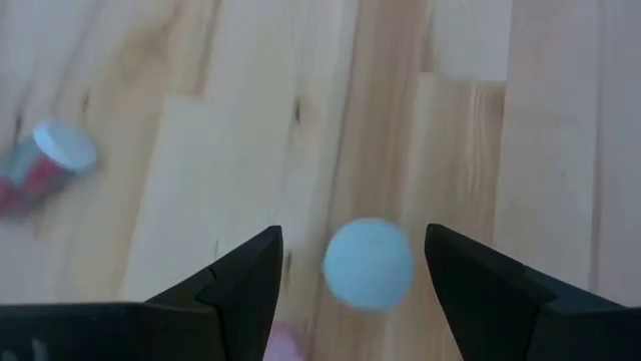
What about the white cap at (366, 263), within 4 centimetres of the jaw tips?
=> yes
